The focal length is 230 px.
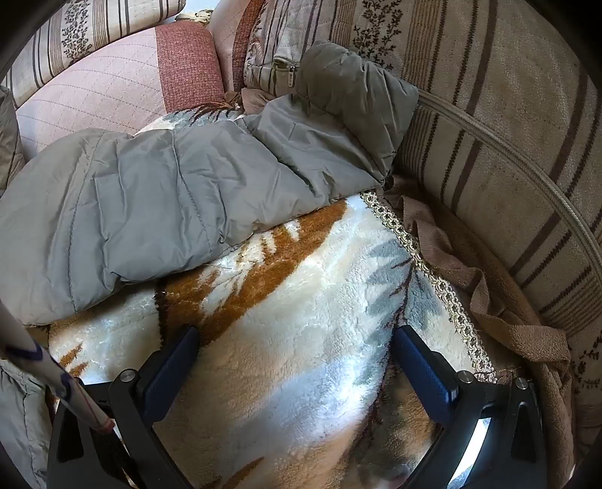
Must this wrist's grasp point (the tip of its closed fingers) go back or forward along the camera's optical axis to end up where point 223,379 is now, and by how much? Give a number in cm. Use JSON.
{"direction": "back", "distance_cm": 2.0}

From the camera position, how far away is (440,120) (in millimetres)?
120

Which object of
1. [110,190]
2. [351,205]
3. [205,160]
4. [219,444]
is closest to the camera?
[219,444]

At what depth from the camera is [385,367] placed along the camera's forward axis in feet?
0.38

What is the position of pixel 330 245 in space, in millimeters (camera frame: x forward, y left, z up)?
(162, -24, 10)

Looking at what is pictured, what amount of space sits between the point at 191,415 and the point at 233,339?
5.3cm

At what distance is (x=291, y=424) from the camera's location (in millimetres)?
98

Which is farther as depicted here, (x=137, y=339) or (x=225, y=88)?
(x=225, y=88)

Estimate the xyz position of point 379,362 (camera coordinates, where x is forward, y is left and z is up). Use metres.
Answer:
(0.118, -0.047, -0.060)

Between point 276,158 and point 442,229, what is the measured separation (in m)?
0.15

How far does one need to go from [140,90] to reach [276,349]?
0.40 meters

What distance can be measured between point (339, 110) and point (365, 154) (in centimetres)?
5.1

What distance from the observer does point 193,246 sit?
130 mm

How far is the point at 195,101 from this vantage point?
0.29 m

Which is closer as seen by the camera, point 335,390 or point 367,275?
point 335,390

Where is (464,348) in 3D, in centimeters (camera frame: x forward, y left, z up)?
(11.9, -11.4, -6.1)

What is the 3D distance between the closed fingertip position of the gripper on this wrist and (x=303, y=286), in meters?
0.03

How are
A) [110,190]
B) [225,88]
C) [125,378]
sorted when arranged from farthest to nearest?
1. [225,88]
2. [110,190]
3. [125,378]

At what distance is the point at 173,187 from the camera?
141 millimetres

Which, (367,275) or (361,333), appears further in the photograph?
(367,275)

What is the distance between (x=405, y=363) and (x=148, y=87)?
0.45 metres

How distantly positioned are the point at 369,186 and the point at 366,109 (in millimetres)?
70

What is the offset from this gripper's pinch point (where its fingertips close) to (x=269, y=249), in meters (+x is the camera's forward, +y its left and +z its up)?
(0.028, 0.020, 0.043)

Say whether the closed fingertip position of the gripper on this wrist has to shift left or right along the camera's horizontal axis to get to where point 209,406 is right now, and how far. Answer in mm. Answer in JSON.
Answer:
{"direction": "left", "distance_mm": 48}

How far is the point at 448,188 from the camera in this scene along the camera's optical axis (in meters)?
0.14

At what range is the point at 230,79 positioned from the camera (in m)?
0.30

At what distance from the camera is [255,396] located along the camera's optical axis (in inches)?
4.17
